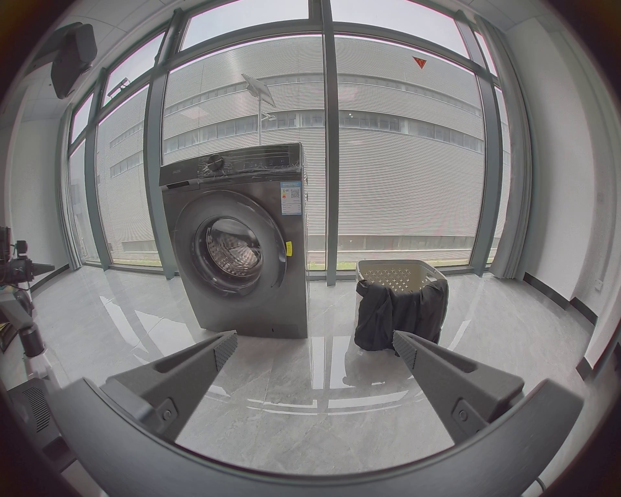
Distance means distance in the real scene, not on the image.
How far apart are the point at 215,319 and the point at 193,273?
261 mm

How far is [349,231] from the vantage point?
4.100ft

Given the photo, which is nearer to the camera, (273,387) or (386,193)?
(273,387)

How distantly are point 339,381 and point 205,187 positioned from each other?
885 mm

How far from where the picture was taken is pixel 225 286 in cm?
66.1

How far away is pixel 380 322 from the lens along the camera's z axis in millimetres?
560

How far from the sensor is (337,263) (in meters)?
1.343

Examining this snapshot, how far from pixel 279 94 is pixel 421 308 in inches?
59.06

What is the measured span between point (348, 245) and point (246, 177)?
95.3cm

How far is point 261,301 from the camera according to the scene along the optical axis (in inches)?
26.49

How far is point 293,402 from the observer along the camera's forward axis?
0.471 metres

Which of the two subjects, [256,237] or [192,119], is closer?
[256,237]

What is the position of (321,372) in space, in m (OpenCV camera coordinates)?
(0.041, 0.507, 0.594)

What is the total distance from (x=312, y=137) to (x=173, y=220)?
3.202 feet

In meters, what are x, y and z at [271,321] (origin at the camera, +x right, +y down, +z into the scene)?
(-0.178, 0.330, 0.711)

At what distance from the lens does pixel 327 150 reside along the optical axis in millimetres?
936

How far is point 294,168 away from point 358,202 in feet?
2.596

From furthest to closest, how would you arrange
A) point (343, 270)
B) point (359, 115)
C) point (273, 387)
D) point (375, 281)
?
point (343, 270) > point (359, 115) > point (375, 281) > point (273, 387)

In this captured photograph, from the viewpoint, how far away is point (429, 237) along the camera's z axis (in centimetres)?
125.3

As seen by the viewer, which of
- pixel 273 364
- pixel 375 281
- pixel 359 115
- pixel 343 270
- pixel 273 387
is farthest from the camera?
pixel 343 270

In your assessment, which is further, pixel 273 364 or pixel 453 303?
pixel 453 303

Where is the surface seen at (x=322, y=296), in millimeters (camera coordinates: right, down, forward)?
(76, 324, 1110)

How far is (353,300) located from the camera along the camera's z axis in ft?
3.468
